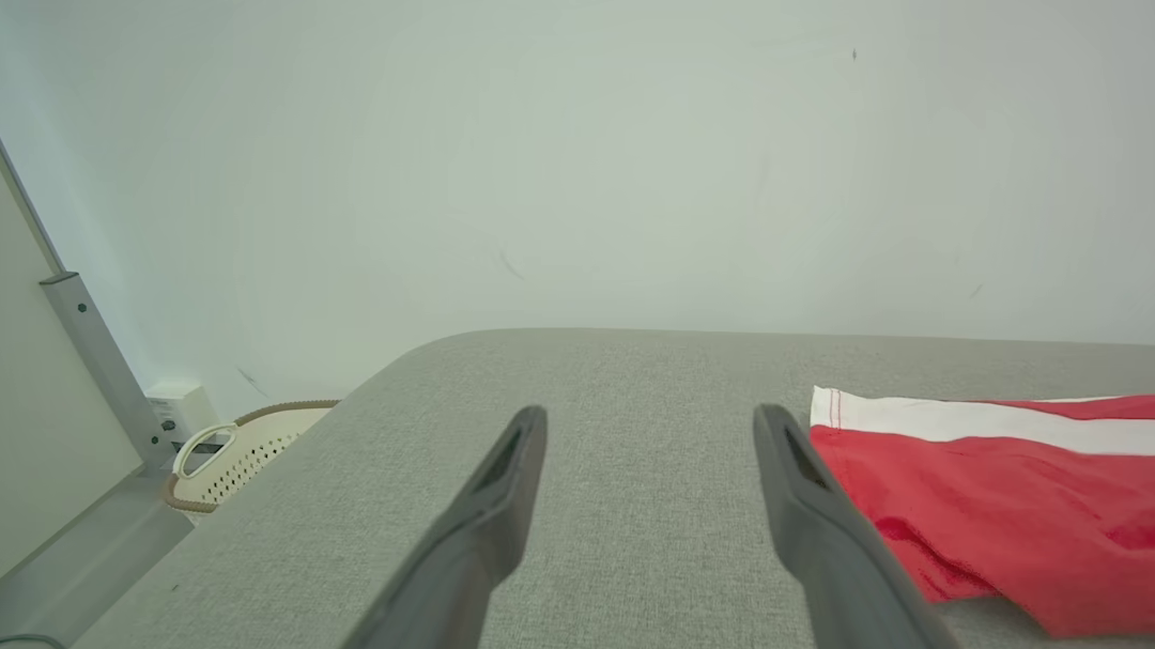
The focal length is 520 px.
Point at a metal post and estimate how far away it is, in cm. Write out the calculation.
Pixel: (98, 365)
Edge pixels: (56, 274), (161, 459)
Size in pixels = √((161 - 56)² + (459 - 274)²) = 213 px
Real size ≈ 28.2 cm
Depth = focal length · real size / size in pixels = 520 · 28.2 / 213 = 68.8 cm
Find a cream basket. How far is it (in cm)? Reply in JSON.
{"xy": [227, 464], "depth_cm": 71.4}
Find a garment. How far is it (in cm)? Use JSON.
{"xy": [1083, 514], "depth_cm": 20.9}
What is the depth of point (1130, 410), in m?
0.281
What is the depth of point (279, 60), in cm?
57.3
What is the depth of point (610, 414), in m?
0.344
